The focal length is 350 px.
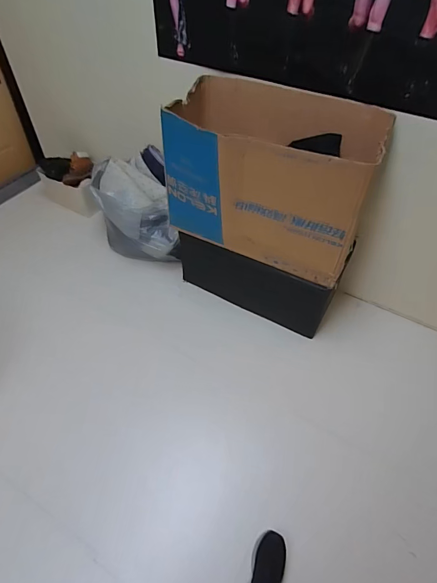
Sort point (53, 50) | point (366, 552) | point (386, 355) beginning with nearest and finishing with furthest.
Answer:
1. point (366, 552)
2. point (386, 355)
3. point (53, 50)

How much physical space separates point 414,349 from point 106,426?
152.2 cm

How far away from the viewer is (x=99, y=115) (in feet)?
7.156

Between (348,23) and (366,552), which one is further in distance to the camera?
(366,552)

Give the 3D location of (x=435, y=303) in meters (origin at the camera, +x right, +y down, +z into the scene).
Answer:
(1.024, 0.055, 1.654)

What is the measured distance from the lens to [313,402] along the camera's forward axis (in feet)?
5.782

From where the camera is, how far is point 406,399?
1.653m

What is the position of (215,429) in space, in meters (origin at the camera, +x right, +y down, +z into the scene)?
(-0.012, 0.685, 1.744)

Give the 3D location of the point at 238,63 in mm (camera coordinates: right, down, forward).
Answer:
(81, -915, 1404)

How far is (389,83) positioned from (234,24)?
616mm

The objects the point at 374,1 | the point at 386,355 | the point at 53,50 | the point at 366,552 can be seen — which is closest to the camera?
the point at 374,1

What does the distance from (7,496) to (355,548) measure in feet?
4.650

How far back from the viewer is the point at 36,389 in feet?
5.041

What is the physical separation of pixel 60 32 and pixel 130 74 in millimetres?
429

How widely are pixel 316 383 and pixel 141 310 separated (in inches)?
38.52

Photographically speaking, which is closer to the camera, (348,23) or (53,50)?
(348,23)

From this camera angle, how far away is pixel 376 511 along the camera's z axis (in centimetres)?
146.6

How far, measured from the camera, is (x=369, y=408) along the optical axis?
1675 millimetres

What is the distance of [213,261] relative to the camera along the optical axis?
6.162 feet

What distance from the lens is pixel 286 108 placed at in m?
1.421

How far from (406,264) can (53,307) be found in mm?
1674

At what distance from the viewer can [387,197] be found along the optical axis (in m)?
1.487
